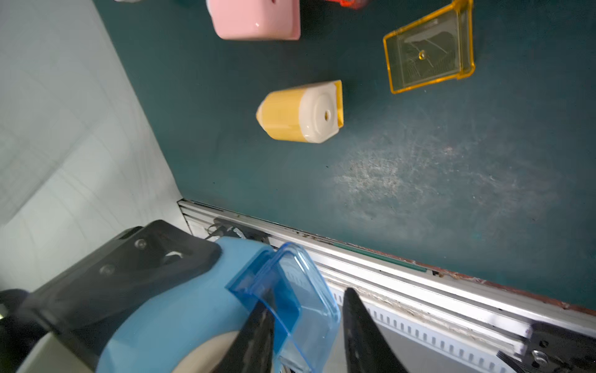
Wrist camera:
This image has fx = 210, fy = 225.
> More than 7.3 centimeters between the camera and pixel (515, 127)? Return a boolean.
True
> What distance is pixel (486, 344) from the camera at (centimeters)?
26.2 centimeters.
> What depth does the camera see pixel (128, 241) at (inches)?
5.0 inches.
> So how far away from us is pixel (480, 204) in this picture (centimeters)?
20.7 centimeters.
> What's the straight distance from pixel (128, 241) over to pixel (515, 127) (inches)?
11.5 inches.
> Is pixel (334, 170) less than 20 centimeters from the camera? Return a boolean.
False
